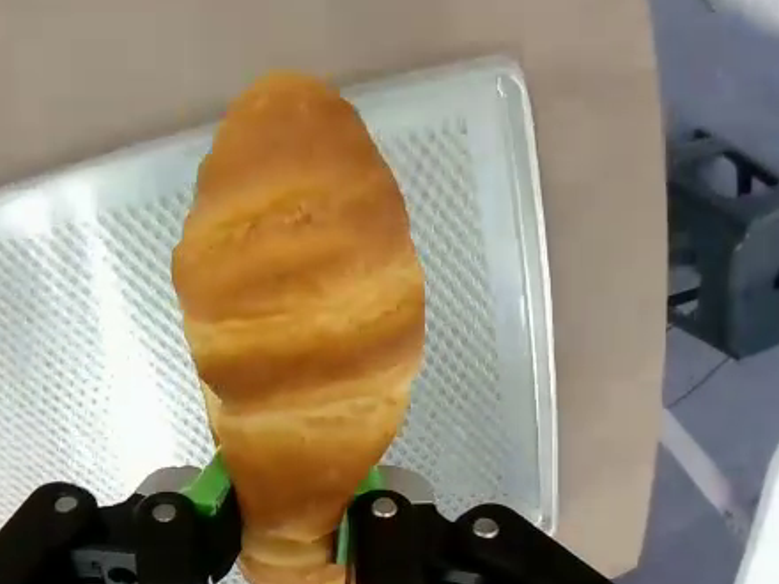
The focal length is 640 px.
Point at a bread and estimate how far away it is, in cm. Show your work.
Position in the image: (298, 326)
Edges: (197, 371), (424, 316)
Size in the image = √((424 - 197)² + (371 - 316)²) = 234 px
True size ≈ 4.2 cm
Distance = focal length × true size / size in the image = 640 × 4.2 / 234 = 11.5 cm
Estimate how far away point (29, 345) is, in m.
0.32
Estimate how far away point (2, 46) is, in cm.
26.9
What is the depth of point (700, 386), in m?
1.46
